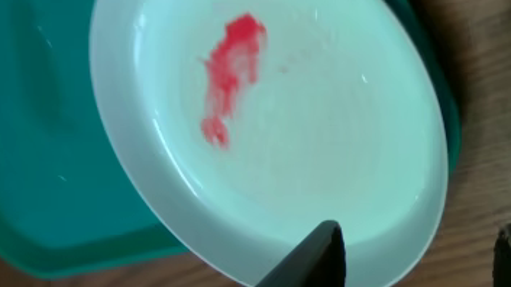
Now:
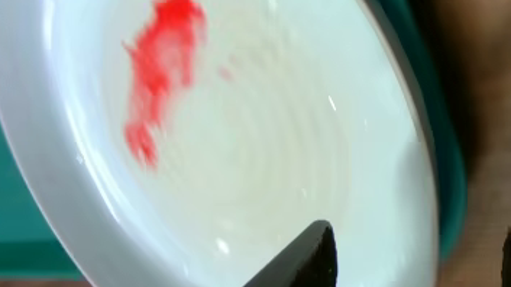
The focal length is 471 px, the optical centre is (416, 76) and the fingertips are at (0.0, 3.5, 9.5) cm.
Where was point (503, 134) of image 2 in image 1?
[480, 86]
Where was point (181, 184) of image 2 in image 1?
[249, 159]
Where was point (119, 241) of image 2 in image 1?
[199, 211]
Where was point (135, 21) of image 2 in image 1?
[209, 40]
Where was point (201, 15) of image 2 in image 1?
[264, 30]
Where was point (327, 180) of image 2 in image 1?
[364, 136]
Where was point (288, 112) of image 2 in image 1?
[332, 90]
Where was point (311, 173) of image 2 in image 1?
[352, 132]
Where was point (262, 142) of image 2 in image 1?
[314, 115]
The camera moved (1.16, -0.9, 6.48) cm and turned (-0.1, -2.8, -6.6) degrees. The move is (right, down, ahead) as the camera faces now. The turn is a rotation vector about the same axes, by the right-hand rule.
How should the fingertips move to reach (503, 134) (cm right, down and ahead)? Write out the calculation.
Match in image 1: (480, 86)
Lens distortion: small
Without the rotation = (480, 86) rotated by (0.1, 2.8, 6.6) degrees = (502, 94)
Parallax in y = 94 - 134 = -40 px
Pixels from centre = 94 - 76 = 18 px
Depth = (focal length · move down - pixels from centre · move ahead) / parallax = (471 · (-0.9) - 18 · 6.48) / (-40) = (-423.9 - 116.64) / (-40) = -540.54 / (-40) = 13.5 cm
Right of the camera = (x - centre x) · depth / focal length = (503 - 416) · 13.5 / 471 = 2.5 cm
Down from the camera = (y - centre y) · depth / focal length = (134 - 76) · 13.5 / 471 = 1.7 cm
Offset = (right, down, depth) - fingertips = (2.5, 1.7, 13.5) - (0.0, 3.5, 9.5) = (2.5, -1.8, 4.0) cm
If I closed now, would that point be between the fingertips? no
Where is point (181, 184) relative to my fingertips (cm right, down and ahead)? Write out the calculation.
Match in image 1: (249, 159)
Lens distortion: small
Without the rotation = (249, 159) rotated by (0.1, 2.8, 6.6) degrees = (266, 139)
Parallax in x = 266 - 181 = 85 px
Pixels from centre = 266 - 416 = -150 px
Depth = (focal length · move right - pixels from centre · move ahead) / parallax = (471 · 1.16 - (-150) · 6.48) / 85 = (546.36 - (-972)) / 85 = 1518.36 / 85 = 17.9 cm
Right of the camera = (x - centre x) · depth / focal length = (181 - 416) · 17.9 / 471 = -8.9 cm
Down from the camera = (y - centre y) · depth / focal length = (184 - 76) · 17.9 / 471 = 4.1 cm
Offset = (right, down, depth) - fingertips = (-8.9, 4.1, 17.9) - (0.0, 3.5, 9.5) = (-8.9, 0.6, 8.4) cm
If I closed now, would that point be between the fingertips? no
